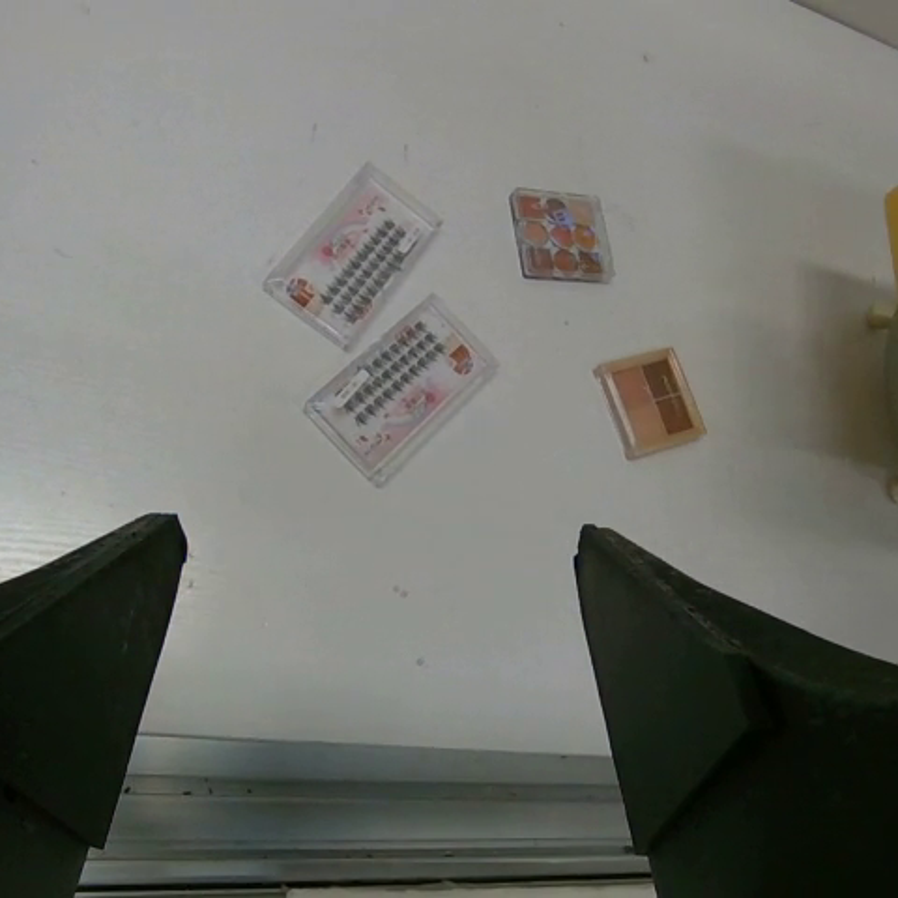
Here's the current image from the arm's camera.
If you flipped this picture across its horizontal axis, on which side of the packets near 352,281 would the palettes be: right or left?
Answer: right
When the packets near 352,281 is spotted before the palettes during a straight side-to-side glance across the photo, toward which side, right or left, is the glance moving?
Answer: right
